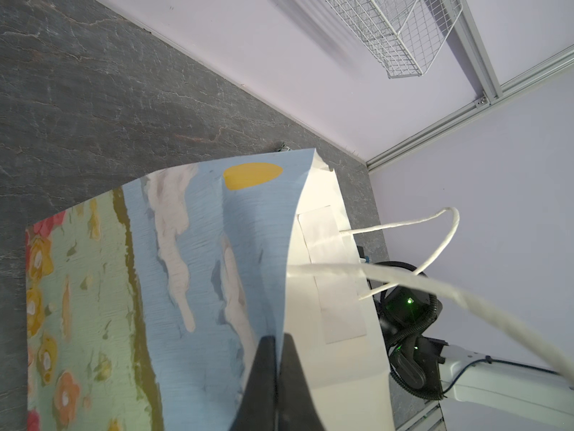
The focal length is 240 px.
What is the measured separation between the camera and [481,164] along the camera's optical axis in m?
0.736

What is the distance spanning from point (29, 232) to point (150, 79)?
293mm

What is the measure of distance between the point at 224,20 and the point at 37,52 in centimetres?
30.8

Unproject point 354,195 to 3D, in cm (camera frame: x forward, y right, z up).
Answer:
(79.0, 21.2, 6.0)

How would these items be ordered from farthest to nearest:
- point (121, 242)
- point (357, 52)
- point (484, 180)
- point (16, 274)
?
point (484, 180), point (357, 52), point (16, 274), point (121, 242)

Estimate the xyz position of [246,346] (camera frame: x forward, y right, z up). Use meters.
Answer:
(0.102, -0.017, -0.051)

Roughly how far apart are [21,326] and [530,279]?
953 millimetres

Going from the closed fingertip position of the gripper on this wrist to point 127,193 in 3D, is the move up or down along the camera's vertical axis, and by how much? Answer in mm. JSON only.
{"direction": "up", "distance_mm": 64}

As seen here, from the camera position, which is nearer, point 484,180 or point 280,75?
point 280,75

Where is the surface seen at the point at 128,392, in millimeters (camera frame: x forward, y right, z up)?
(130, -88, -92)

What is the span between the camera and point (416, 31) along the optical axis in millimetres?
538

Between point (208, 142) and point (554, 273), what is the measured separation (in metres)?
0.836

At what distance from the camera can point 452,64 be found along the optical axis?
2.085ft

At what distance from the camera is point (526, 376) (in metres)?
0.343

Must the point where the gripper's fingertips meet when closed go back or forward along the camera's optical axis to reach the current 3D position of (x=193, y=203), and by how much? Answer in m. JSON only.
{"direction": "forward", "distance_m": 0.034}

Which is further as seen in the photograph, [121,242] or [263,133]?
[263,133]

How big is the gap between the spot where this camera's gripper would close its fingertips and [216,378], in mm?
33

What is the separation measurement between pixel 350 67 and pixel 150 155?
50.1 cm

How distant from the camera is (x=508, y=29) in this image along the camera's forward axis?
565 millimetres

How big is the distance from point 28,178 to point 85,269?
0.183 m

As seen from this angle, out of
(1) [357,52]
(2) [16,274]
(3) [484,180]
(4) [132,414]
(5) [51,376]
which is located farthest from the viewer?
(3) [484,180]

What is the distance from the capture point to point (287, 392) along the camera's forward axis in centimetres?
6.8

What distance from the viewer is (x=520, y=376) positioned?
13.62 inches

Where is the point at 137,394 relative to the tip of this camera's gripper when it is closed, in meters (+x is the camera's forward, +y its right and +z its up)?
(0.031, -0.073, -0.040)

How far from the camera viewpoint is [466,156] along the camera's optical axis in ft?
2.504

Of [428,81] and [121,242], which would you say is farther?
[428,81]

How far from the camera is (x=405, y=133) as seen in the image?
0.851m
